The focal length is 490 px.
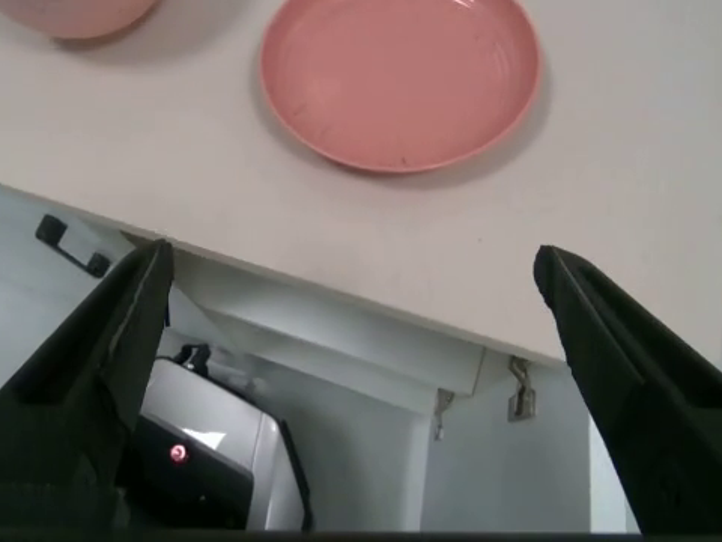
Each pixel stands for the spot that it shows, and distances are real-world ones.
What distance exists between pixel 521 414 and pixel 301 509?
690 mm

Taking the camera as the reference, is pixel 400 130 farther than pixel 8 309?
No

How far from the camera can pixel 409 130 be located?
1.064 feet

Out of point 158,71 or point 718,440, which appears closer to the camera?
point 718,440

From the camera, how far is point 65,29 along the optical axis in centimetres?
31.2

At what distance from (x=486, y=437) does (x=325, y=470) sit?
1.777 ft

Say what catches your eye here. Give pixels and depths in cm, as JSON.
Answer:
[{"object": "plate", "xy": [402, 79], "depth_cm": 34.2}, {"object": "hinge", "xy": [521, 395], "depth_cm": 41.0}]

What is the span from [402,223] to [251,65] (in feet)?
0.527

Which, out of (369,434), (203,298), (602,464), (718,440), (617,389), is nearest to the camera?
(718,440)

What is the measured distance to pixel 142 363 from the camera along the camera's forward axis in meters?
0.099

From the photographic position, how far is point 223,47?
13.73 inches

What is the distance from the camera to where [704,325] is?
28.5 centimetres

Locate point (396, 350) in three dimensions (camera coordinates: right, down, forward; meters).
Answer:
(0.044, 0.103, 0.655)

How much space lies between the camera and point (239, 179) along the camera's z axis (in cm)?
30.6

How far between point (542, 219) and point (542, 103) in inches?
3.45

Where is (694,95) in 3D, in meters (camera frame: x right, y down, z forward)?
(0.220, -0.116, 0.344)

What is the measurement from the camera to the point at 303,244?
0.292 meters

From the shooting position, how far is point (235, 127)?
322 millimetres
